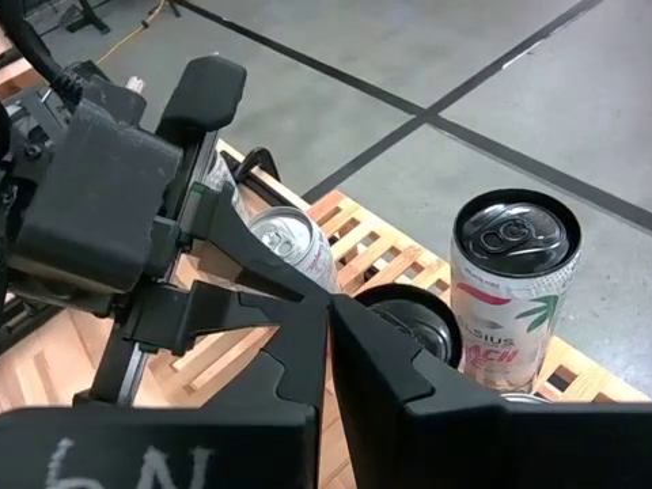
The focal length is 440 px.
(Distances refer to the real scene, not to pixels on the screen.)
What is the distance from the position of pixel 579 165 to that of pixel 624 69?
64.0 cm

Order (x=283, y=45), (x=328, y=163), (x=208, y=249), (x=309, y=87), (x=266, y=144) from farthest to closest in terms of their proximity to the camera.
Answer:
(x=283, y=45) → (x=309, y=87) → (x=266, y=144) → (x=328, y=163) → (x=208, y=249)

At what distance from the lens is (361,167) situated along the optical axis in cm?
195.2

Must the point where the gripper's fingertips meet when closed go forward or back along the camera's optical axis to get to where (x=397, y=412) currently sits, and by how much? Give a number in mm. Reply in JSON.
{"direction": "back", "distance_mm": 49}

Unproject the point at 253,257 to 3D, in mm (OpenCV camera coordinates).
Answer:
(-32, 5, 189)

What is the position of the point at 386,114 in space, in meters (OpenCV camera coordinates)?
(0.287, -0.628, 2.156)

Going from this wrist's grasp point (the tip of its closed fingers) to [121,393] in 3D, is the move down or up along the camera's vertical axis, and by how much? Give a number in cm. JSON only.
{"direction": "down", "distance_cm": 4.1}

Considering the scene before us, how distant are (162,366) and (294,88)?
7.554 feet

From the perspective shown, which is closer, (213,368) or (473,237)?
(473,237)

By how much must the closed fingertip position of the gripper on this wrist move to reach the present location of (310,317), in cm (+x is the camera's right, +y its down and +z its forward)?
(-0.5, -0.3, -2.1)

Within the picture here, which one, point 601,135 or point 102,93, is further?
point 601,135

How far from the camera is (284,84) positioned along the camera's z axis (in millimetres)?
2511

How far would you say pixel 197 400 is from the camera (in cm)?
35.2

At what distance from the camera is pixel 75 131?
0.115 metres

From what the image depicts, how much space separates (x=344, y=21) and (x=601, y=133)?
5.640 feet

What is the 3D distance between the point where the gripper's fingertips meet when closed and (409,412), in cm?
5.3

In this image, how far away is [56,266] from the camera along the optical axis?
0.369 feet

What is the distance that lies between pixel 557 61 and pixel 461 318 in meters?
2.336

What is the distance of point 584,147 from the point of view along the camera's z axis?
5.856 feet

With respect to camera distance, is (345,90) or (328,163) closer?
(328,163)

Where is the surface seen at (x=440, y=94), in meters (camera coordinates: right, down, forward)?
(0.549, -0.727, 2.170)

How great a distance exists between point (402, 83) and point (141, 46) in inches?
85.17

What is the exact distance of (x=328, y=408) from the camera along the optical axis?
33.0 cm

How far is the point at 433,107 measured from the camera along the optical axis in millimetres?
2113

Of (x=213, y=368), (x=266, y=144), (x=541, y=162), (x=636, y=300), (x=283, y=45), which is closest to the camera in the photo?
(x=213, y=368)

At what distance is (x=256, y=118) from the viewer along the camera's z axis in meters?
2.353

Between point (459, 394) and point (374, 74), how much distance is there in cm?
252.3
